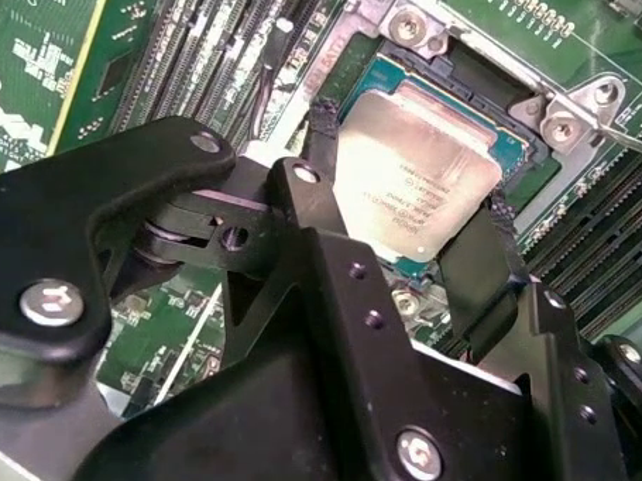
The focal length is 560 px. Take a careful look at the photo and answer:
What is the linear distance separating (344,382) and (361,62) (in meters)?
0.094

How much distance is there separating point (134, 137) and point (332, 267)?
0.138 ft

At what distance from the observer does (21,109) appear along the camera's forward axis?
0.529ft

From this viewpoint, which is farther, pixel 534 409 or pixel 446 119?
pixel 446 119

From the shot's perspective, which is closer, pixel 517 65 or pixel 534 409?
pixel 534 409

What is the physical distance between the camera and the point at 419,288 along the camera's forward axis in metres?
0.170

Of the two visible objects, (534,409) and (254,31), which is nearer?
(534,409)

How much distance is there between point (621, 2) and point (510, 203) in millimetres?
58

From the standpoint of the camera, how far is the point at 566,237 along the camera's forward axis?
0.157 metres

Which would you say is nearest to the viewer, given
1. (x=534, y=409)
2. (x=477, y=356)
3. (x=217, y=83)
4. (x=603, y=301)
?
(x=534, y=409)

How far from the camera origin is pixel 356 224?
15.3 cm

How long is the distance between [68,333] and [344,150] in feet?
0.301

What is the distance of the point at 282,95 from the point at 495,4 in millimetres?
57

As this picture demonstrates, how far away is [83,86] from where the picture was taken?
122 millimetres

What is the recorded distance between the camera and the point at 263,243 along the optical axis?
0.107m

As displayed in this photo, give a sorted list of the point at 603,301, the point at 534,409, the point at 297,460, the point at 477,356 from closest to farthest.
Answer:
the point at 297,460 < the point at 534,409 < the point at 477,356 < the point at 603,301

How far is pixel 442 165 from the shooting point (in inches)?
5.52

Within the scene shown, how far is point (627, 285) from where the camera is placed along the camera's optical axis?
163 mm

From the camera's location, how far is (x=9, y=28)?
0.486 ft

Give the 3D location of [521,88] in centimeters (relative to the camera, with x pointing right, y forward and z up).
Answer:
(5.0, 13.6, 3.8)

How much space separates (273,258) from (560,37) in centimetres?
8.6

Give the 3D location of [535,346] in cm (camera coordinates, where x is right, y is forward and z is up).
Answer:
(3.9, 9.9, -1.9)

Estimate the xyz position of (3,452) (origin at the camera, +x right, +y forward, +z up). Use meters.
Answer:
(-0.032, 0.058, -0.021)
